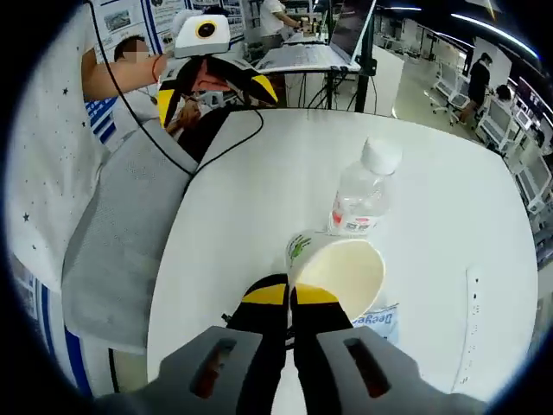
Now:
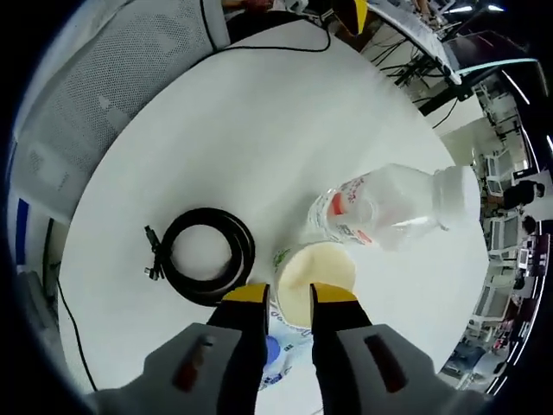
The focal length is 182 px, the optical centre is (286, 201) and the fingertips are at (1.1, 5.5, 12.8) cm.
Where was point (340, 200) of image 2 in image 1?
[335, 212]
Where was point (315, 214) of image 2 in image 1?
[331, 233]
